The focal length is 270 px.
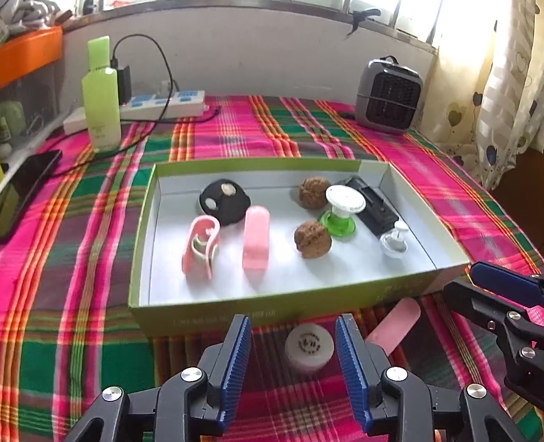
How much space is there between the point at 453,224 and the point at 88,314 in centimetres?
35.7

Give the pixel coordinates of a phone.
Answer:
[17, 195]

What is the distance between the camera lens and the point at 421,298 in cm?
18.7

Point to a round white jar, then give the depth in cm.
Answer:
(309,347), 13.6 cm

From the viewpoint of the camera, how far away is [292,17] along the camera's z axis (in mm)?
488

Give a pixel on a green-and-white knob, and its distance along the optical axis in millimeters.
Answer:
(343, 213), 218 millimeters

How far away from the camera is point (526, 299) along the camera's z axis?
10.9 cm

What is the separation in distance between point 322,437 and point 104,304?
0.530 feet

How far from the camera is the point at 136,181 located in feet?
0.857

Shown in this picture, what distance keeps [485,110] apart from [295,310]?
0.656 metres

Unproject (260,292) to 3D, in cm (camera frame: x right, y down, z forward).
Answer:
(-0.8, 4.8, 17.8)

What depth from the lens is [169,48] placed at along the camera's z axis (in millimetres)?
479

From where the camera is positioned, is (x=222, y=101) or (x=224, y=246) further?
(x=222, y=101)

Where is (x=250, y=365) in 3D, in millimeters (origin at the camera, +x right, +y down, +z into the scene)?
(-14, 83, 142)

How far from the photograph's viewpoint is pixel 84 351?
13.0cm

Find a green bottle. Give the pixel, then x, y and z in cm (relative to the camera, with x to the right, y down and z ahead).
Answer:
(102, 97), at (-21.2, -15.9, 26.8)

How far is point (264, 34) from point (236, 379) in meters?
0.633

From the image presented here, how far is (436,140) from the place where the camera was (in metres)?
0.658

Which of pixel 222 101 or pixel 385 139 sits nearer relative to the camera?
pixel 385 139

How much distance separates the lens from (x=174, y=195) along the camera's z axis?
9.68 inches

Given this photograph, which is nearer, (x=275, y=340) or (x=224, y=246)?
(x=275, y=340)

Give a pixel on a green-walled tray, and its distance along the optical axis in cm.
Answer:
(248, 306), 13.9 cm

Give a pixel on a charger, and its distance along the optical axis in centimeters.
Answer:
[124,83], 35.9 centimeters
